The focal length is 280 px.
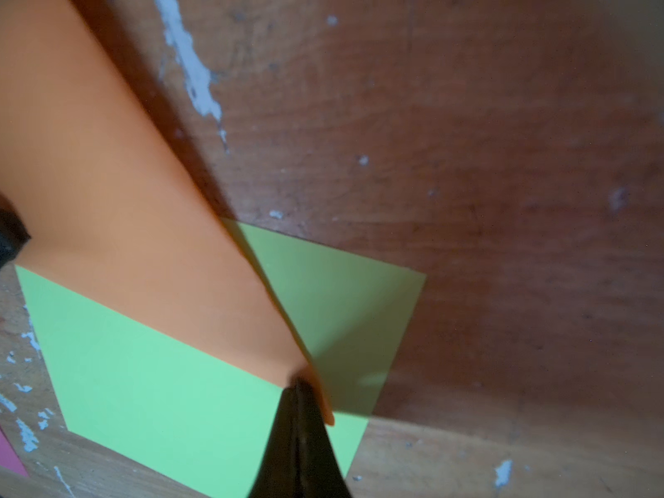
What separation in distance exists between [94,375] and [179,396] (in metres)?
0.046

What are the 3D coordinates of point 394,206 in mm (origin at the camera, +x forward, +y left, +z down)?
(68, -14, -9)

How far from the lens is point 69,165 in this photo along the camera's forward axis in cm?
7.4

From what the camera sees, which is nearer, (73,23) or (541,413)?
(73,23)

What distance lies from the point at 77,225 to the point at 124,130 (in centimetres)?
3.9

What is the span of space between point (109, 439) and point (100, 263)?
4.39 inches

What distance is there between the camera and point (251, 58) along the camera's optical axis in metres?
0.059

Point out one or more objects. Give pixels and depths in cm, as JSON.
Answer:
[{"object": "green sheet", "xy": [149, 367], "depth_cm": 10.7}]

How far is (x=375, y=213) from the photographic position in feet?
0.226

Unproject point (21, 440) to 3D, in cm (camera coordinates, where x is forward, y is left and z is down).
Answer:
(16.4, 20.9, 12.1)

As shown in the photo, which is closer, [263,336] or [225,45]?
[225,45]

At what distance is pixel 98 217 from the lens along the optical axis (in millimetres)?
80

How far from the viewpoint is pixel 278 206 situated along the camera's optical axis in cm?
7.2

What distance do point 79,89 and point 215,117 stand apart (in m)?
0.039

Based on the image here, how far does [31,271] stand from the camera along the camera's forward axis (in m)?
0.097

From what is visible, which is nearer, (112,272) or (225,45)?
(225,45)

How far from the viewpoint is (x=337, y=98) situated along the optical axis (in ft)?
0.197

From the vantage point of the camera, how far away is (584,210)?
63 mm
